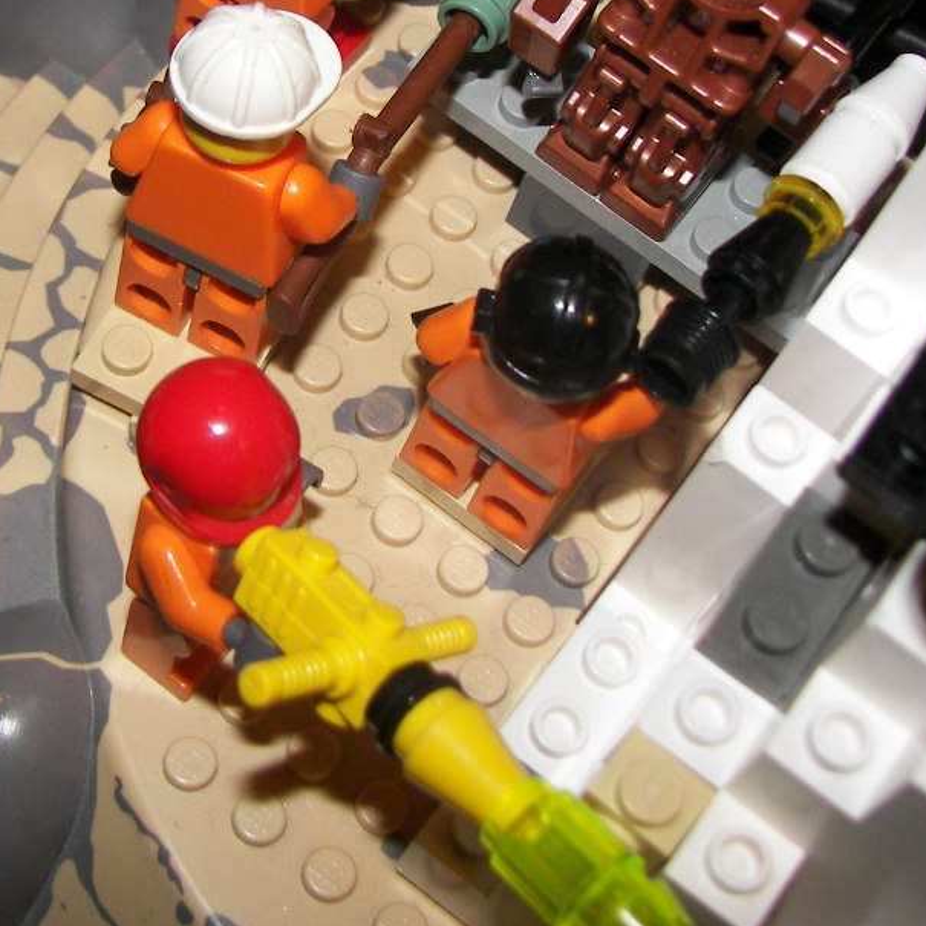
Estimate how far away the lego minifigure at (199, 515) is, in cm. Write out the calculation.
Edge pixels: (208, 356), (186, 696)
Actual span ≈ 2.9 cm
Apparent span = sqrt((208 - 186)^2 + (696 - 356)^2) = 341 px
Focal length ≈ 2030 px
Depth = focal length * actual span / apparent span = 2030 * 2.9 / 341 = 17.3 cm
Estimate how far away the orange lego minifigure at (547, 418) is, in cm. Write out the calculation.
Edge pixels: (624, 269), (415, 485)
Actual span ≈ 2.7 cm
Apparent span = sqrt((624 - 415)^2 + (485 - 269)^2) = 301 px
Depth = focal length * actual span / apparent span = 2030 * 2.7 / 301 = 18.2 cm
